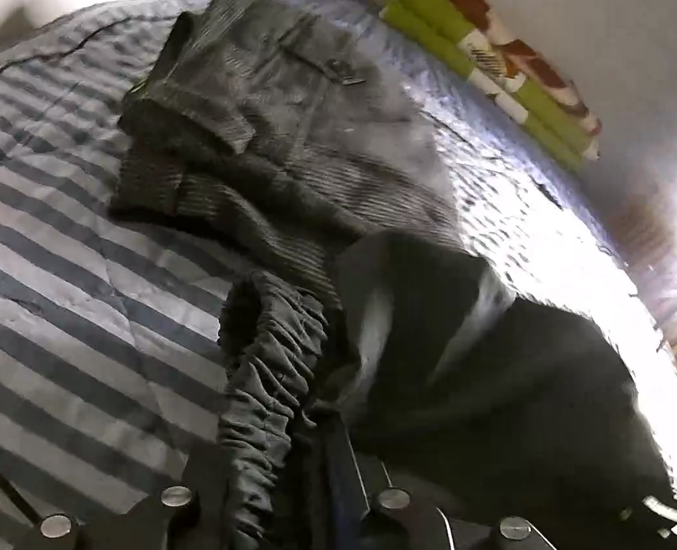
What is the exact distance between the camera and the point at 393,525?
68 millimetres

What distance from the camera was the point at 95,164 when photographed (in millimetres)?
199

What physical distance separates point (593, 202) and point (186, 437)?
172.4 cm

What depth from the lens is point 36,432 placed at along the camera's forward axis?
11.0 cm

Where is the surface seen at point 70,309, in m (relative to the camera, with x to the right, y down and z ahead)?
(-0.115, 0.013, 0.146)

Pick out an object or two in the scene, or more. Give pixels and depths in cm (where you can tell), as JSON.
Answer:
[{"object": "striped bed", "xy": [36, 288], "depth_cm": 14.1}, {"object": "grey tweed trousers", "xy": [276, 132], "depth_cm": 20.2}, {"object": "dark trousers", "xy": [478, 379]}]

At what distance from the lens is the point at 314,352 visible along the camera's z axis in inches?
5.17

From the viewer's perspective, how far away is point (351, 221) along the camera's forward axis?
0.208 metres

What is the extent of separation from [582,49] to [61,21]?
78.50 inches

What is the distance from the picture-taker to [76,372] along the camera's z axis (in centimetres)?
13.3

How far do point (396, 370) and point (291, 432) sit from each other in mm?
51

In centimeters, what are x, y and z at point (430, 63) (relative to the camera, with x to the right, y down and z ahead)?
(28.6, -61.9, 104.8)

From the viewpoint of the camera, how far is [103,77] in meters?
0.249

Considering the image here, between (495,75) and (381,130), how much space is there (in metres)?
1.241

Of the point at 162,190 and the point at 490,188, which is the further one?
the point at 490,188

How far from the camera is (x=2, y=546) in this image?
0.254 ft

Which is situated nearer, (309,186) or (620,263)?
(309,186)
